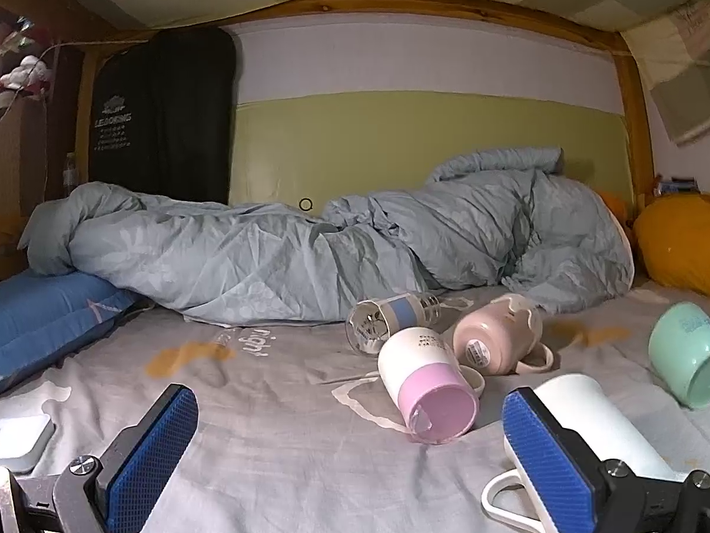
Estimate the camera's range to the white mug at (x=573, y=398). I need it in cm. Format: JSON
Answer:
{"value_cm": 18.6}
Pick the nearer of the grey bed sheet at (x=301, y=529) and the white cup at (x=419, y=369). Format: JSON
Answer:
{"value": "grey bed sheet"}
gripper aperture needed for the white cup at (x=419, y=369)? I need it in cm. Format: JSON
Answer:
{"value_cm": 6.3}
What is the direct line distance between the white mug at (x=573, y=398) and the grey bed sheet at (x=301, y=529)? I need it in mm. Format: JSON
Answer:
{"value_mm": 184}
